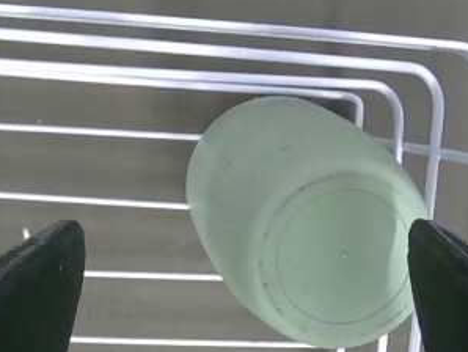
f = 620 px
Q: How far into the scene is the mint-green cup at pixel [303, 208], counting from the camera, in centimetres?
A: 15.8
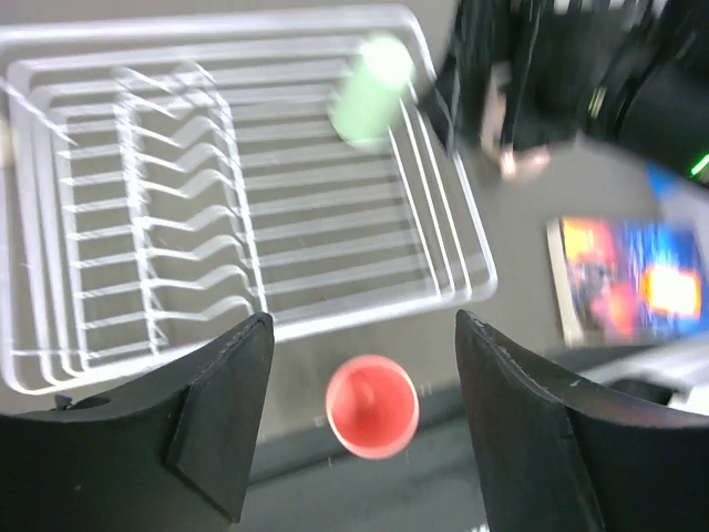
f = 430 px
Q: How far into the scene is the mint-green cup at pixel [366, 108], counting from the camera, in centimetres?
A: 45.3
